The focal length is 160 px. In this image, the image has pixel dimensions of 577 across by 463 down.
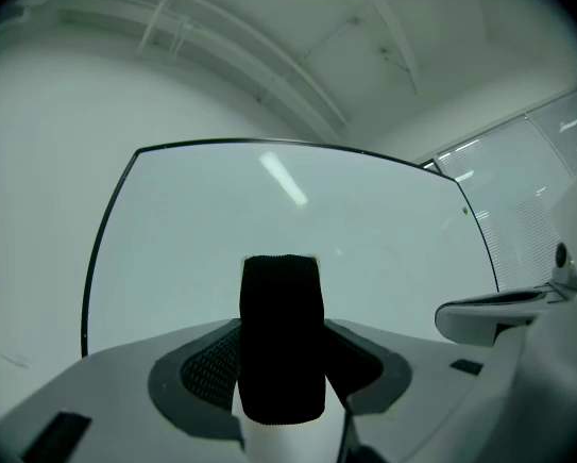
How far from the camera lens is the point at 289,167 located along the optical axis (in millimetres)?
344

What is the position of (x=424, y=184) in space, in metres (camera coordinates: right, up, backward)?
(0.442, 0.157, -0.431)

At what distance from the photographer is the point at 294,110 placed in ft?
6.051

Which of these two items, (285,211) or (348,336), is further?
(285,211)

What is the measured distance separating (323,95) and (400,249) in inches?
93.81

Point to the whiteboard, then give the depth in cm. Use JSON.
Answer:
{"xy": [385, 249], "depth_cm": 29.2}

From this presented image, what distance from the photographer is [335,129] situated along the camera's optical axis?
231.0cm

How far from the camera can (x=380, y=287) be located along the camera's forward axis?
0.255m

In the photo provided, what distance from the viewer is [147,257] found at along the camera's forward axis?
0.209m

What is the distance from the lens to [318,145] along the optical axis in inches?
15.89

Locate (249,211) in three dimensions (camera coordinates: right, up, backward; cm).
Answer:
(-6.9, 3.6, -27.8)

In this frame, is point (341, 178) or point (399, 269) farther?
point (341, 178)

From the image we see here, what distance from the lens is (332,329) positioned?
0.078 m

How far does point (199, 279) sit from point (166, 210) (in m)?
0.152

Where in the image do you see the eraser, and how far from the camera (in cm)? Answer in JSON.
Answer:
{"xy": [281, 334], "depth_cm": 8.1}

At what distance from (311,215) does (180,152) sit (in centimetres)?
34.6

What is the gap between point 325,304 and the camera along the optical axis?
228mm

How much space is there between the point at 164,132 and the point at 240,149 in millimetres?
894

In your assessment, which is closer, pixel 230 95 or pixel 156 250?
pixel 156 250
